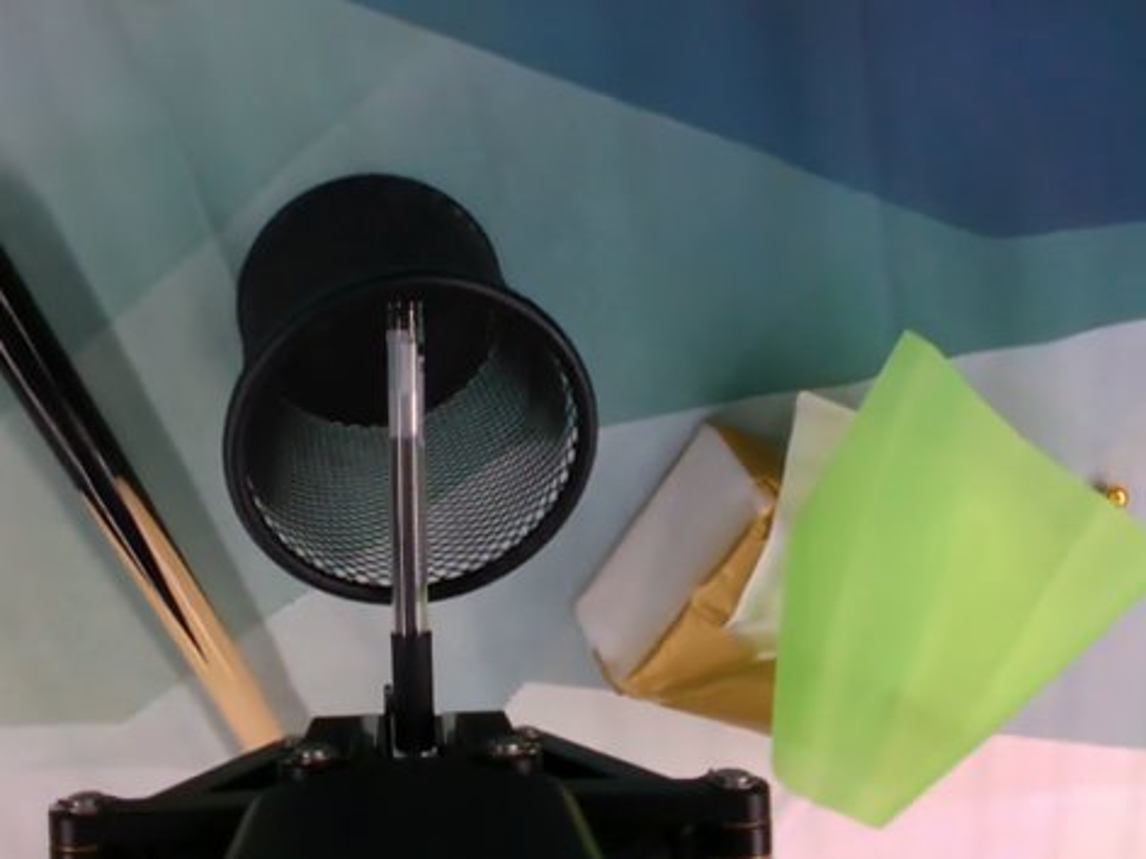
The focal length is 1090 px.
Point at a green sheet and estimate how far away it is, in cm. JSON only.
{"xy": [967, 566], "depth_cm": 36.7}
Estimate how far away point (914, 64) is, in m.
0.331
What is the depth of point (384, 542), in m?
0.299
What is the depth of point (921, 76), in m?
0.333
